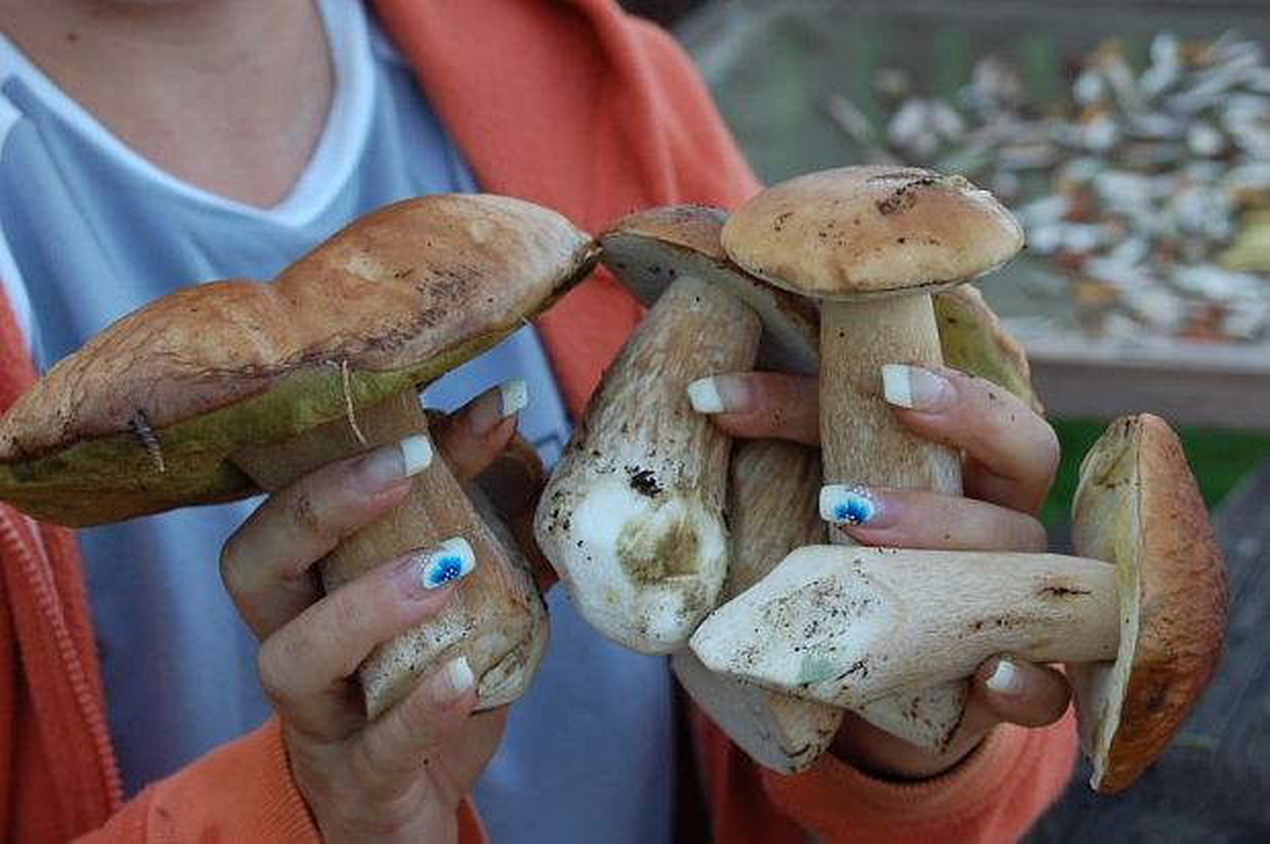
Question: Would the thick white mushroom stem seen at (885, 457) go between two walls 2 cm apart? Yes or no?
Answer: no

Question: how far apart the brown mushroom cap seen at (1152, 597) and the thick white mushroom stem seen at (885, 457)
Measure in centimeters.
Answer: 7.6 cm

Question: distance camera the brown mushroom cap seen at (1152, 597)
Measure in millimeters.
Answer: 538 mm

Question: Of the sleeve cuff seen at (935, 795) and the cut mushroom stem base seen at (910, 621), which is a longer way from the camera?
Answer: the sleeve cuff

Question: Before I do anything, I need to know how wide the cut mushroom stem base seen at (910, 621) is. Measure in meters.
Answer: 0.033 m

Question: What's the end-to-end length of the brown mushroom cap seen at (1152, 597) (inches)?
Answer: 3.4 in

